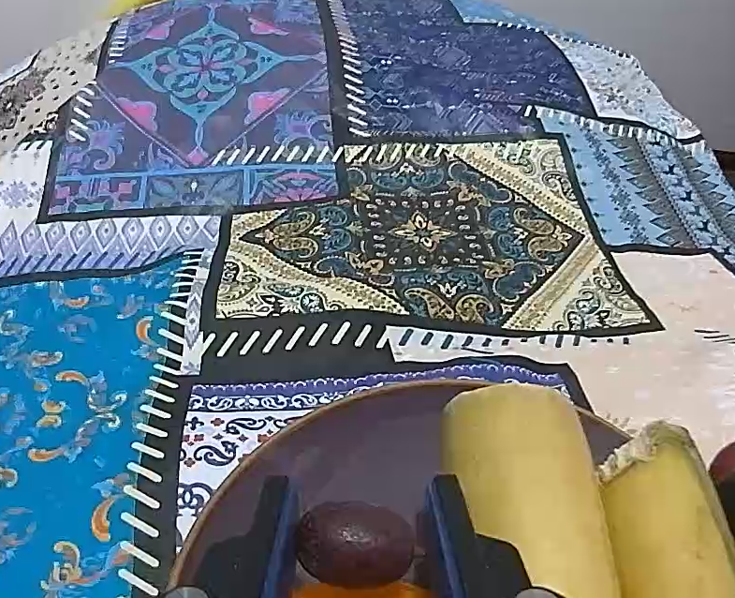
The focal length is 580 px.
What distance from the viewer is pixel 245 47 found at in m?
0.418

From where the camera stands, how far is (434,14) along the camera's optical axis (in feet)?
1.672

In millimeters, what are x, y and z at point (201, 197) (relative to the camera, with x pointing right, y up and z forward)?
(-105, 66, 354)

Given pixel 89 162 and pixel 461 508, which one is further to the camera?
pixel 89 162

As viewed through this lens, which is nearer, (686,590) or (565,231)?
(686,590)

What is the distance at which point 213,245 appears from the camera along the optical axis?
0.326 metres

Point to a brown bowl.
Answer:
(264,466)

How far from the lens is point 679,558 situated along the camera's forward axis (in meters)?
0.102

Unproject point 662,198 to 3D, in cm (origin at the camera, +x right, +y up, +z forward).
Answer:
(22.6, 8.1, 39.8)

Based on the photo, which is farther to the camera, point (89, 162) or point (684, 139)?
point (684, 139)

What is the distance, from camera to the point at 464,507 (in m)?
0.103

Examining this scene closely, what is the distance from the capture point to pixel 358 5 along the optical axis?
50.2cm

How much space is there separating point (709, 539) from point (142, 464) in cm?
17.8

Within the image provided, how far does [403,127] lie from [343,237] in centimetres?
12.3

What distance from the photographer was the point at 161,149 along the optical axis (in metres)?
0.370

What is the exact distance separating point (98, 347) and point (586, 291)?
25.9 cm

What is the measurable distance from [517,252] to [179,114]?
0.252 m

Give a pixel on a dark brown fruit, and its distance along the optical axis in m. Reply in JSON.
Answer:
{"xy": [353, 544], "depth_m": 0.106}

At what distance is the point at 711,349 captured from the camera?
260 millimetres
